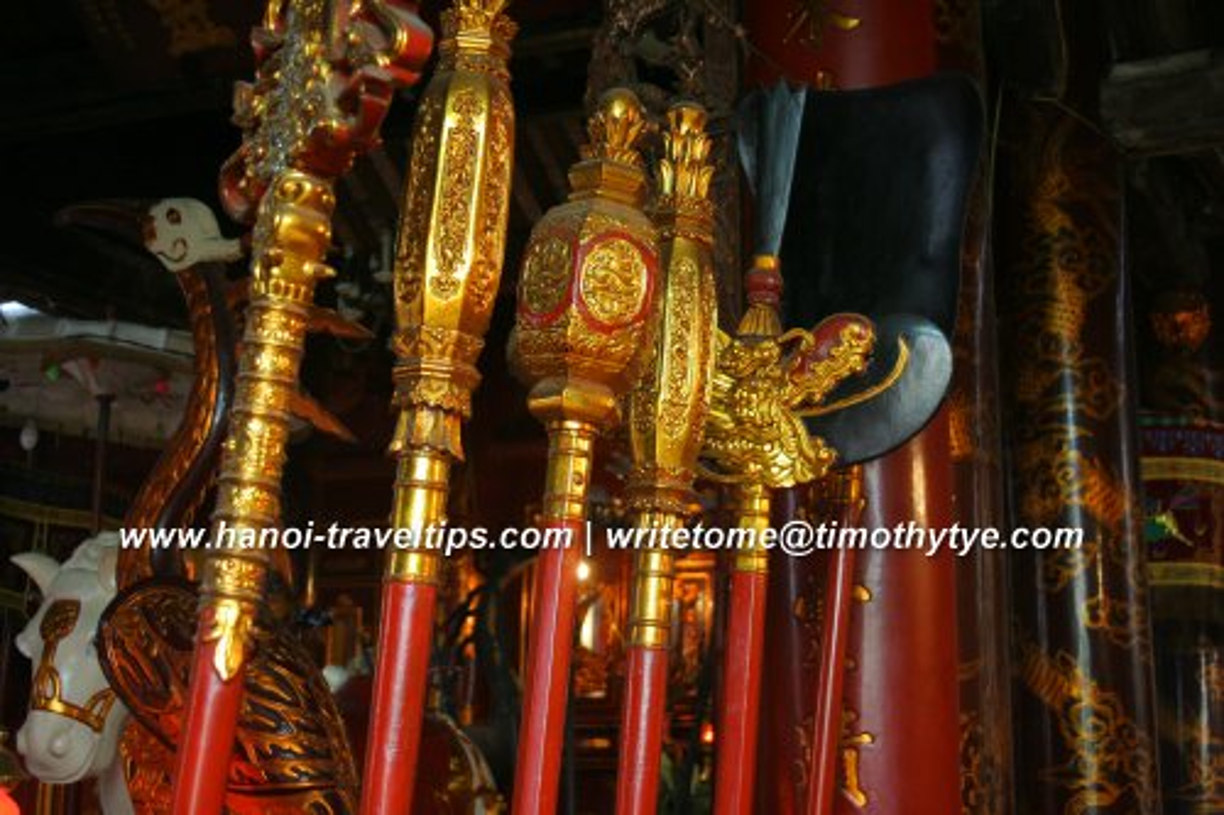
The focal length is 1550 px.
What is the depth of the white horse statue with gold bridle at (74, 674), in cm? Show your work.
Opposite edges: (75, 548), (80, 781)
Physical size ≈ 29.2 cm
Size in the image = √((80 − 75)² + (781 − 548)²) = 233 px
Distance = focal length × physical size / size in the image = 1550 × 29.2 / 233 = 194.2 cm
